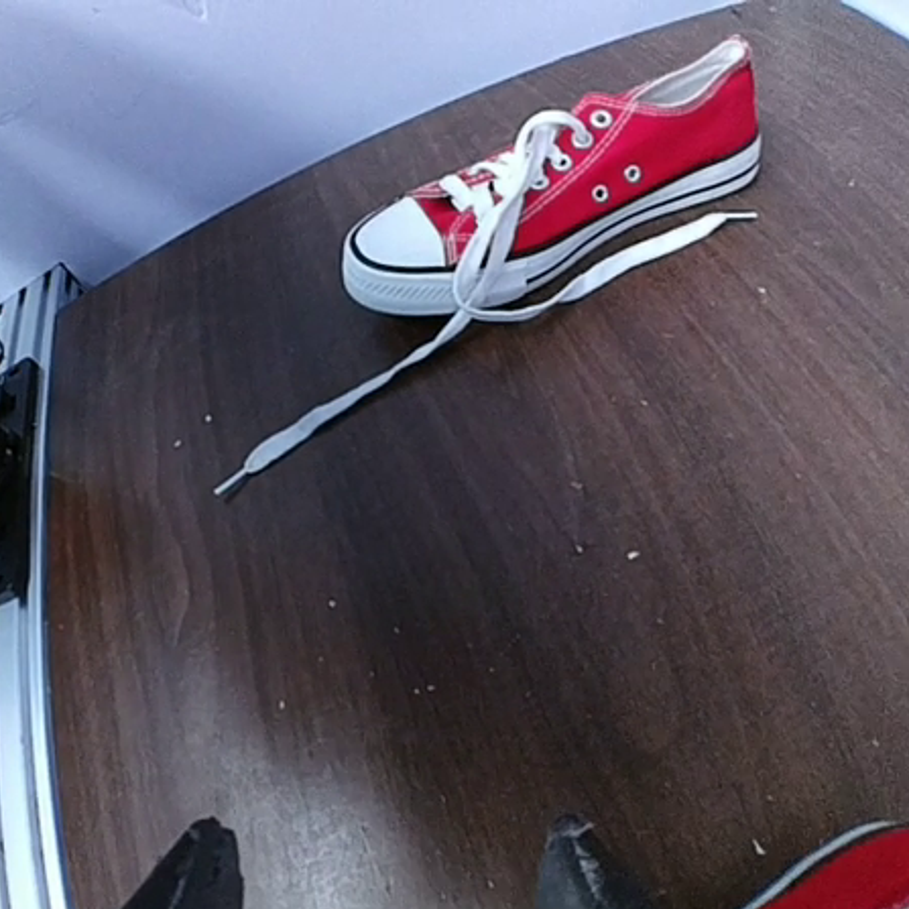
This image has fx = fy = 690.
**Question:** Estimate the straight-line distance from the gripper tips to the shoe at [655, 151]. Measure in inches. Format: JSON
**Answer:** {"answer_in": 12.8}

